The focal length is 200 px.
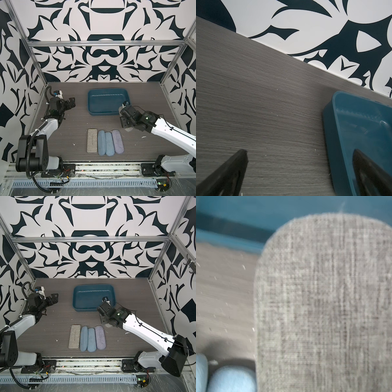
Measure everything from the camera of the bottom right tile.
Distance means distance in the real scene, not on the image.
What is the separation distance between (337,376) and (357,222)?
47 mm

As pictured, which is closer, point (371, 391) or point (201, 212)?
point (371, 391)

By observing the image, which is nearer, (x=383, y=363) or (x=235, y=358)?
(x=383, y=363)

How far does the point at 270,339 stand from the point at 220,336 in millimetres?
245

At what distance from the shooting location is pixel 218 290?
0.305m

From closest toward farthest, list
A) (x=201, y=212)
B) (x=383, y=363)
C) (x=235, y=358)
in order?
(x=383, y=363) → (x=235, y=358) → (x=201, y=212)

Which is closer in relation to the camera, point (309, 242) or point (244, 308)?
point (309, 242)

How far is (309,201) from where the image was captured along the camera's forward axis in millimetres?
294

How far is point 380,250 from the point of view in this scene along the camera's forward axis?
0.195ft

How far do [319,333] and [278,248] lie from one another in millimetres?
28

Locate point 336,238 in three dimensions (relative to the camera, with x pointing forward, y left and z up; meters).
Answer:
(0.062, -0.014, 0.016)

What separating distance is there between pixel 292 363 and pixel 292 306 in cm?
1.7

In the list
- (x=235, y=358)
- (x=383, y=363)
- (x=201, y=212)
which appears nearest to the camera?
(x=383, y=363)

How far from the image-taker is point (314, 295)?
0.062 metres

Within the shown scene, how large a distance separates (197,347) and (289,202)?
22.2 centimetres

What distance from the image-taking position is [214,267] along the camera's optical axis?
31.2 centimetres

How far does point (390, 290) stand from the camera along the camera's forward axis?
0.058m

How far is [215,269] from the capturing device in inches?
12.25

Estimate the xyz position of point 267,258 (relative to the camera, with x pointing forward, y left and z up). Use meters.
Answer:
(0.068, 0.008, 0.010)

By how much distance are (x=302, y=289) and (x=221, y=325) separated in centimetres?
25.4

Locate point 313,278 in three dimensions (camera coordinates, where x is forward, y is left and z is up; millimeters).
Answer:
(63, -6, 5)

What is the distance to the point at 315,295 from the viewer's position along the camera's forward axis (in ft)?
0.203

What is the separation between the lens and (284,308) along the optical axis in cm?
6.4
